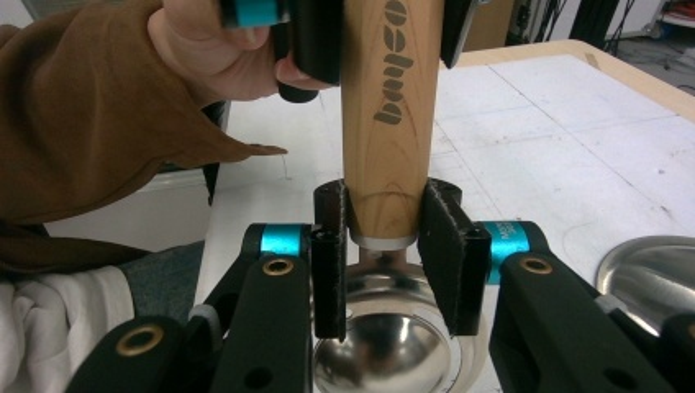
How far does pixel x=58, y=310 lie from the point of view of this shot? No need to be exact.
12 inches

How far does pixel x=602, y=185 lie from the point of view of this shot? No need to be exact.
12 inches

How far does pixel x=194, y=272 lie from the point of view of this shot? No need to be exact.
15 inches

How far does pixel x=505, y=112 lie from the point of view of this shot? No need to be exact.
17 inches

